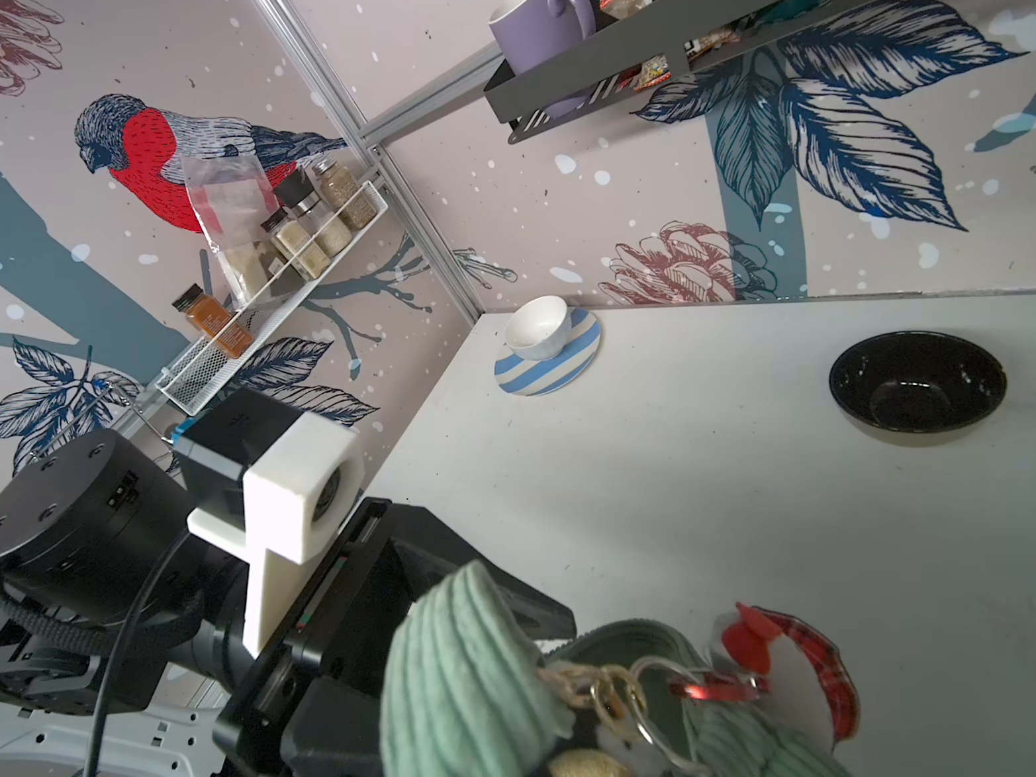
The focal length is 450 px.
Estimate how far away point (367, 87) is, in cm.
75.9
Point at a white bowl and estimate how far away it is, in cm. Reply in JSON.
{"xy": [537, 318], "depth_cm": 79.6}
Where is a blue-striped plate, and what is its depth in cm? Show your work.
Location: (528, 378)
Edge pixels: (498, 384), (601, 330)
Size in the image = sqrt((601 - 498)**2 + (384 - 330)**2) = 116 px
Real size ~ 19.6 cm
Depth = focal length * real size / size in the image = 450 * 19.6 / 116 = 76.0 cm
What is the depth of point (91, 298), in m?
0.614
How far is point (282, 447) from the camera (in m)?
0.130
